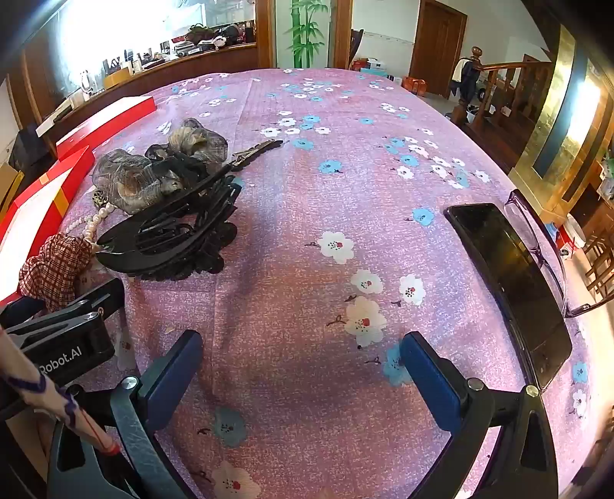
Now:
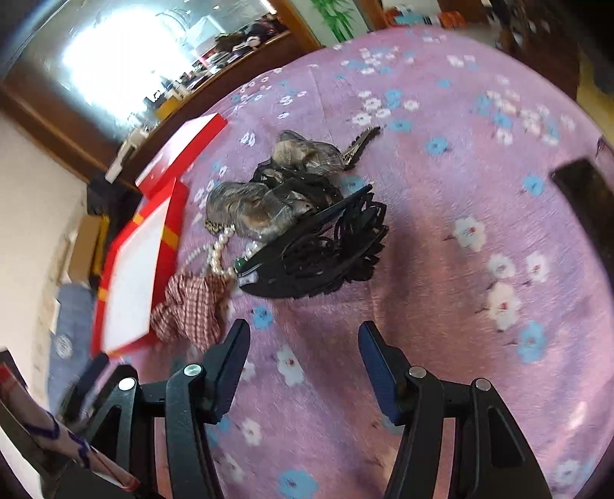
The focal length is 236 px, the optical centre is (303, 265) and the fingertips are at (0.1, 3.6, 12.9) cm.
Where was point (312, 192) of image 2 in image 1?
[186, 175]
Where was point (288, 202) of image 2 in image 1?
[161, 178]
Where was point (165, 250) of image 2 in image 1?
[53, 212]
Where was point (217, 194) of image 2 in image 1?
[106, 159]
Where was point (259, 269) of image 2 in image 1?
[116, 240]
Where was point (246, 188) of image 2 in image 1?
[132, 159]
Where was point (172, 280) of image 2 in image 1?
[49, 238]
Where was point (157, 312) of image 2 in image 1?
[27, 263]
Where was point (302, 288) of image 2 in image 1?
[148, 265]
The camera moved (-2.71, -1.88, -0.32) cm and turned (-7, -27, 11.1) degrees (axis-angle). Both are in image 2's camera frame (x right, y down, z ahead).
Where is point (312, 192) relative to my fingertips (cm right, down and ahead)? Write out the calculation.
In image 1: (186, 175)
Lens distortion: too large to triangulate
Estimated depth ~ 14.9 cm
Right of the camera = (x - centre x) * depth / focal length = (312 - 303) * 14.9 / 236 = 0.6 cm
Down from the camera = (y - centre y) * depth / focal length = (192 - 265) * 14.9 / 236 = -4.6 cm
From the fingertips = (right, down, depth) - fingertips = (0.6, -4.6, 14.9) - (0.1, 3.6, 12.9) = (0.5, -8.2, 2.0) cm
Would closing now pinch that exact spot? no
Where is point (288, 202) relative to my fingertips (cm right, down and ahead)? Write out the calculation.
In image 1: (161, 178)
Lens distortion: too large to triangulate
Estimated depth ~ 14.7 cm
Right of the camera = (x - centre x) * depth / focal length = (288 - 303) * 14.7 / 236 = -0.9 cm
Down from the camera = (y - centre y) * depth / focal length = (202 - 265) * 14.7 / 236 = -3.9 cm
From the fingertips = (right, down, depth) - fingertips = (-0.9, -3.9, 14.7) - (0.1, 3.6, 12.9) = (-1.0, -7.5, 1.8) cm
Would closing now pinch that exact spot? no
